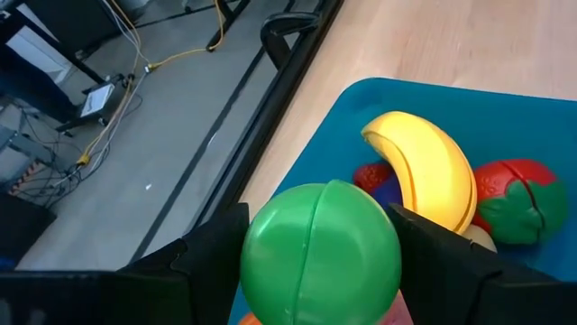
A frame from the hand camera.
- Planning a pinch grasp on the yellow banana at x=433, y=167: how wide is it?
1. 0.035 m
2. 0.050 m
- 1
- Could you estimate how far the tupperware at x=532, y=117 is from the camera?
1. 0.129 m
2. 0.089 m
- 1
